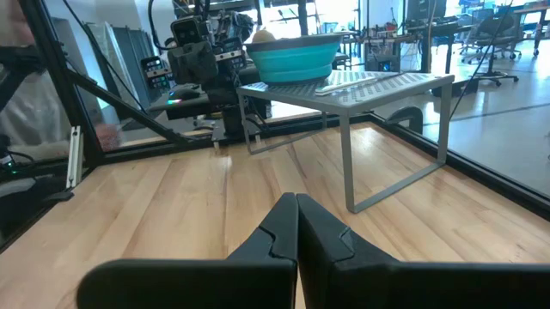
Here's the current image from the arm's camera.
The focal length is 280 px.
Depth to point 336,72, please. Around 573 mm.
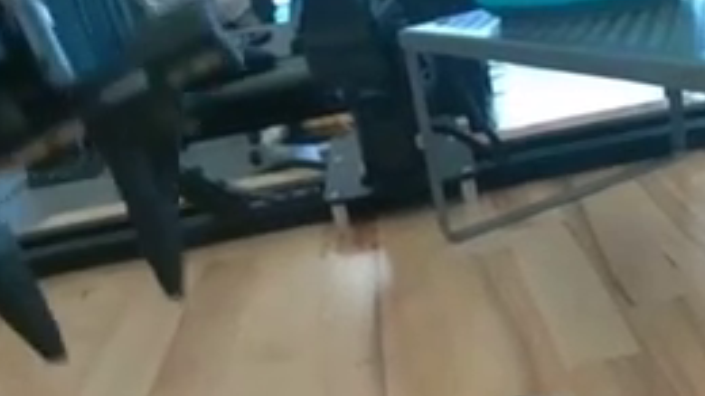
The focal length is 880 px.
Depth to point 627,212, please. Around 626 mm.
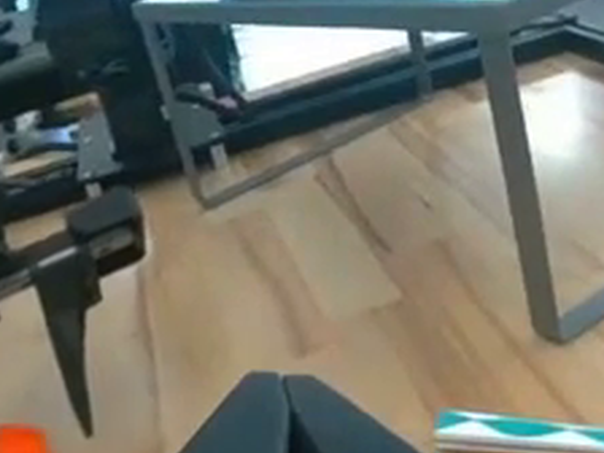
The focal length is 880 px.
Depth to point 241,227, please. Around 599 mm.
